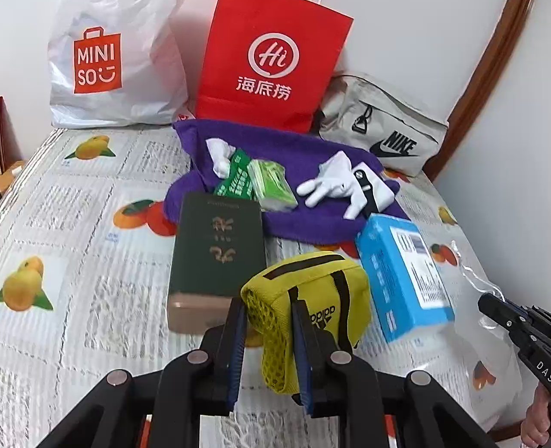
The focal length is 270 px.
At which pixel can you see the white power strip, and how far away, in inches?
I don't see a white power strip.

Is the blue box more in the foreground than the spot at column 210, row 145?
Yes

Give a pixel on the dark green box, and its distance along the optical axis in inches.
column 215, row 259, 8.1 in

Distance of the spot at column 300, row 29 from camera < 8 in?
No

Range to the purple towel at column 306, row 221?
About 12.0 in

